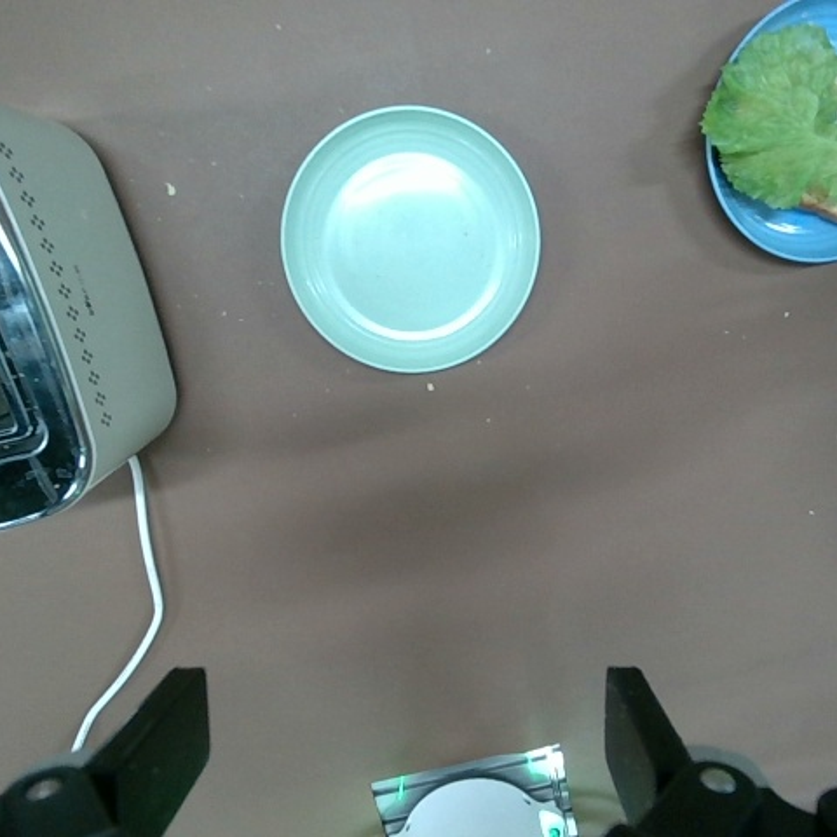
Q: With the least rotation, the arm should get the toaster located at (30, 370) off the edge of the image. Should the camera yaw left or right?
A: Right.
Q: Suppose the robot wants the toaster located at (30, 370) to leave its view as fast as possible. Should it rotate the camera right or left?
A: Right.
